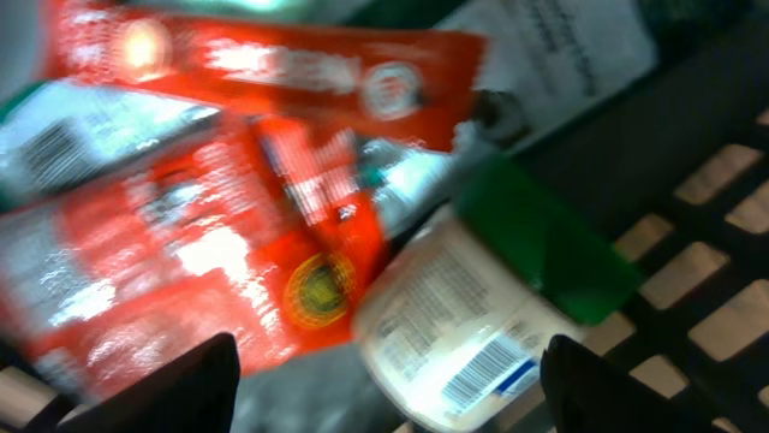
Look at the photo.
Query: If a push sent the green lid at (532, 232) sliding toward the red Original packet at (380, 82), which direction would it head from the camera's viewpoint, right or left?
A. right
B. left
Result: B
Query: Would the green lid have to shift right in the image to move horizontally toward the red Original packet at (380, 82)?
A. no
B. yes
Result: A
